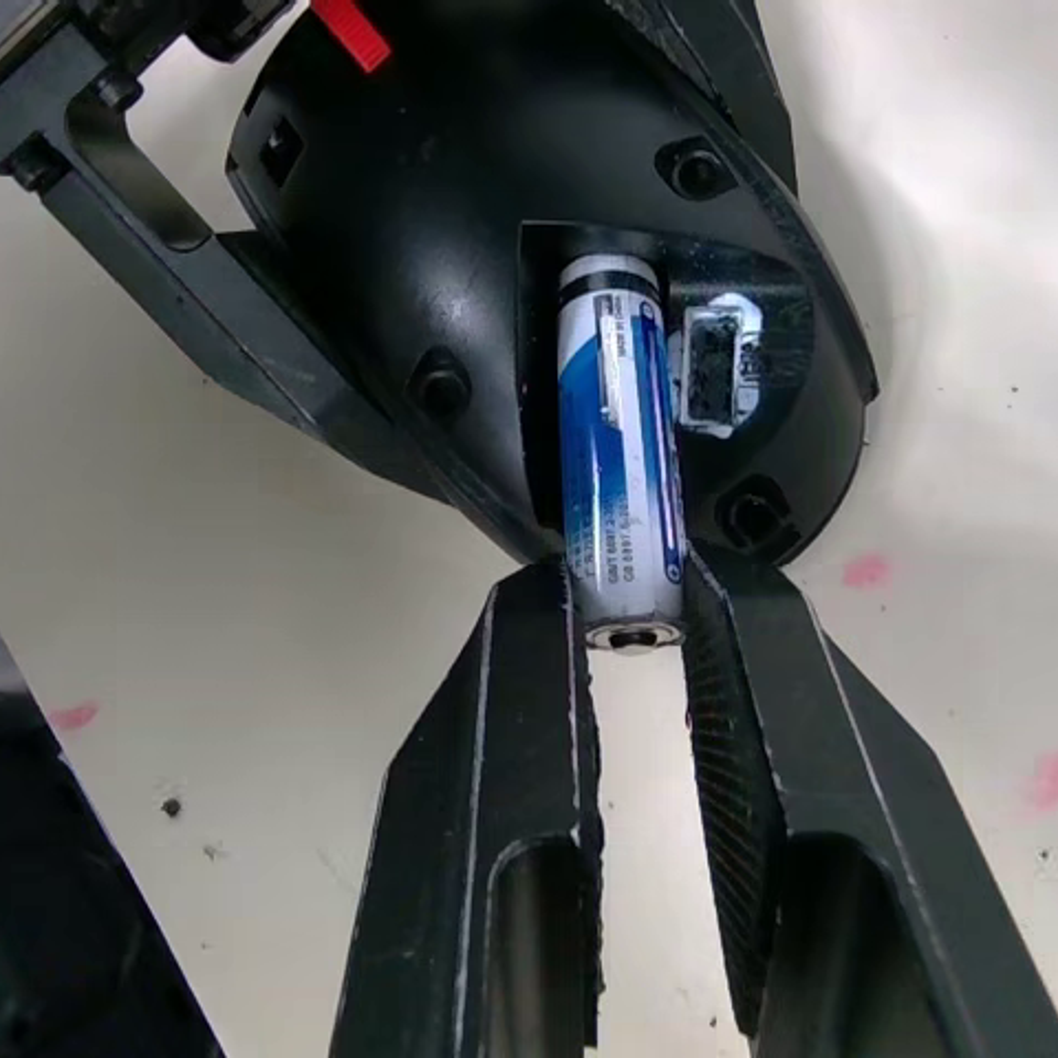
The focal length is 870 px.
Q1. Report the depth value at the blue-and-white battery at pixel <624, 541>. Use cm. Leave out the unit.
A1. 9.4

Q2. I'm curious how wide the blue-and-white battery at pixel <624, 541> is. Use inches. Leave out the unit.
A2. 0.5

